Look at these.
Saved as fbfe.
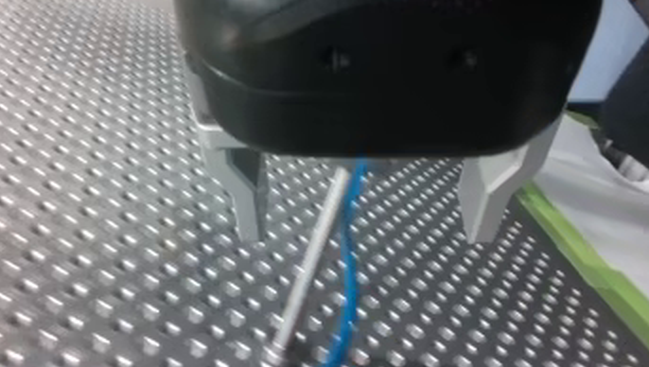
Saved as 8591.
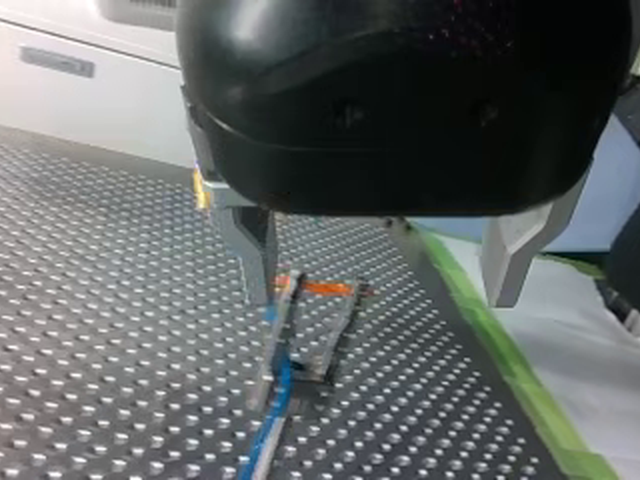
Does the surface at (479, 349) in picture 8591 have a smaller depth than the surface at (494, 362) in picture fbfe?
No

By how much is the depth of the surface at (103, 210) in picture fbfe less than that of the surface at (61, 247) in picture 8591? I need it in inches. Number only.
8.0

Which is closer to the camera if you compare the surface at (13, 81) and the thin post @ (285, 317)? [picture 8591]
thin post @ (285, 317)

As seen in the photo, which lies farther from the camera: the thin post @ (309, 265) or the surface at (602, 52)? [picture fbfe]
surface at (602, 52)

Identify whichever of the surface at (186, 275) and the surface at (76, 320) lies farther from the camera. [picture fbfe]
surface at (186, 275)

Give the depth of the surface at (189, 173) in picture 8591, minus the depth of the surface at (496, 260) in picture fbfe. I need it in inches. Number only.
14.1

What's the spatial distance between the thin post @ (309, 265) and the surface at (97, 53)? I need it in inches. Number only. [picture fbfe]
13.4

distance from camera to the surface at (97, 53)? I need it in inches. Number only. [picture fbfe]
19.1

